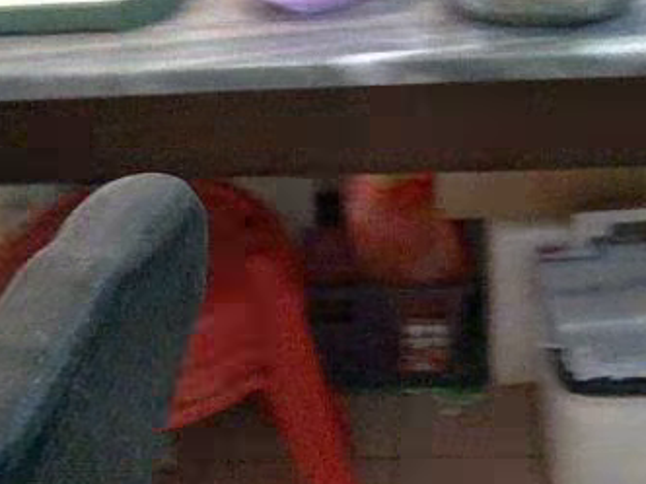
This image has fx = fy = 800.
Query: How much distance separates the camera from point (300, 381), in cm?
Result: About 78.5 centimeters from the camera.
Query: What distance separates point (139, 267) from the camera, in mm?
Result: It's 80 millimeters away.
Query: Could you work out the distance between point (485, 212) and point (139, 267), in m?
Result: Just about 0.971 meters.
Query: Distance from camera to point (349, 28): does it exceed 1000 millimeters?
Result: no
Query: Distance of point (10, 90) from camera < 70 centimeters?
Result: yes
